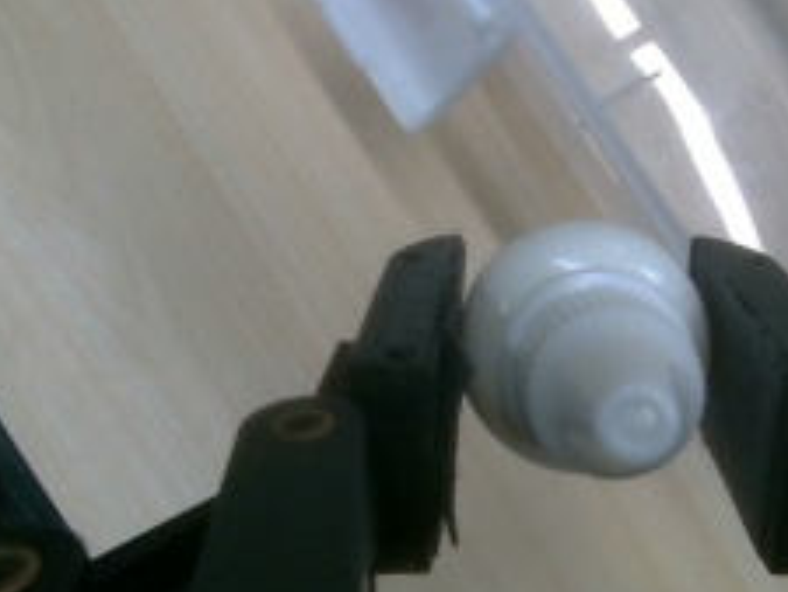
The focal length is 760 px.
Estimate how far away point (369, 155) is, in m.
0.265
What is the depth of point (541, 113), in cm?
26.6
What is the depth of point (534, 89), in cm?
26.6
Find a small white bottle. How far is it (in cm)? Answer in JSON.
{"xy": [583, 317], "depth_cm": 8.1}
